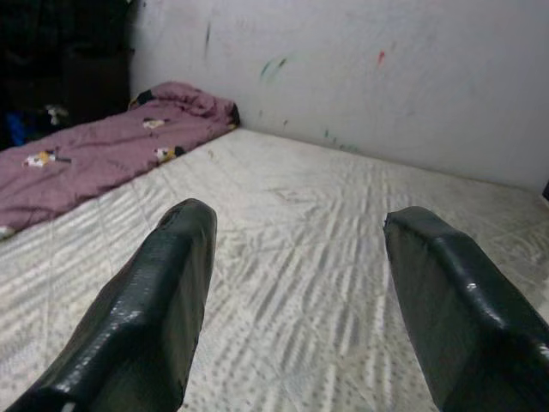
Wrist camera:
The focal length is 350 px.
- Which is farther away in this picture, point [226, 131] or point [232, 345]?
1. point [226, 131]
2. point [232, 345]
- 1
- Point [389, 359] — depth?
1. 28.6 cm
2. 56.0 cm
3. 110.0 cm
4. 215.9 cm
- 2
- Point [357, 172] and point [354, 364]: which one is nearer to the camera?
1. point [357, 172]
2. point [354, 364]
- 2
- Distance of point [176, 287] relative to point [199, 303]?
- 2.2 cm
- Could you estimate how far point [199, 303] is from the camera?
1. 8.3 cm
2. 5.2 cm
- 1
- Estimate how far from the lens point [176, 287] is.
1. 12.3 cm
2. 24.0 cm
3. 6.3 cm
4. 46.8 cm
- 3
